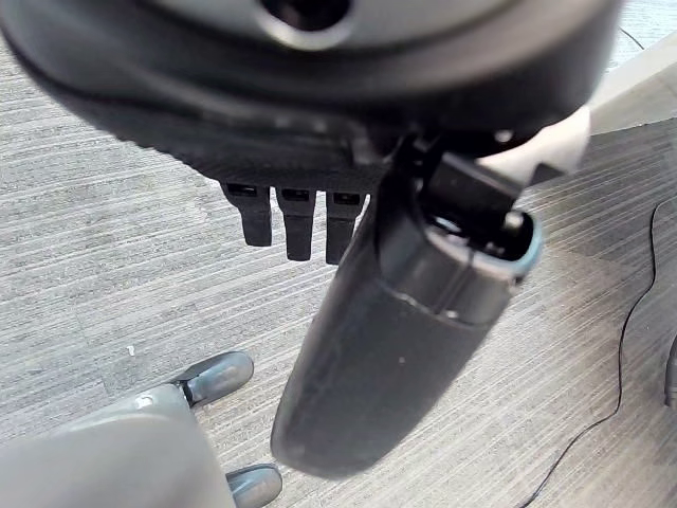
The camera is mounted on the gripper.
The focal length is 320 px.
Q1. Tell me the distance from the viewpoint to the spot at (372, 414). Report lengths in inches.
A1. 2.9 in.

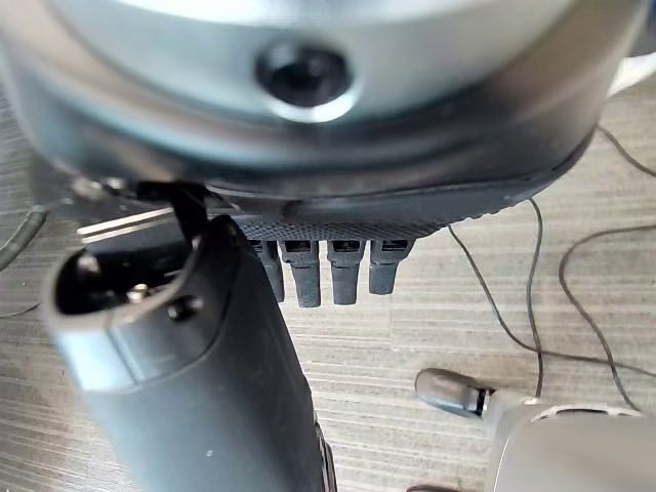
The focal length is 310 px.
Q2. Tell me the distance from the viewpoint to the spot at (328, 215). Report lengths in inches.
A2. 2.9 in.

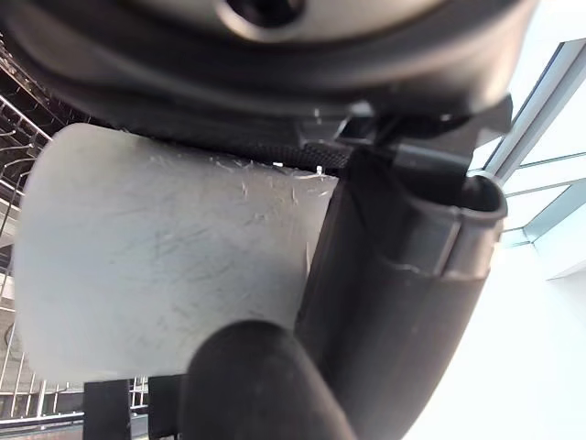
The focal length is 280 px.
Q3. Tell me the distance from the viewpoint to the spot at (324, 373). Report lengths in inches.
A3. 2.4 in.

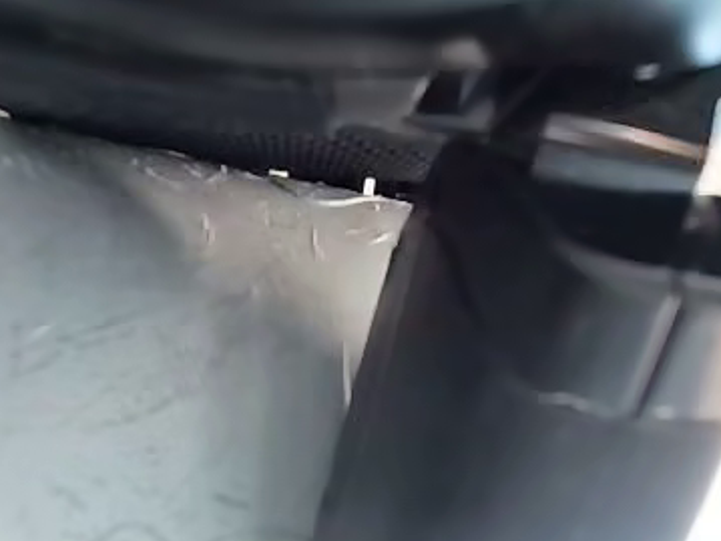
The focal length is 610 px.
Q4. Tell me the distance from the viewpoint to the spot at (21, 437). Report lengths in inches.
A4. 2.9 in.

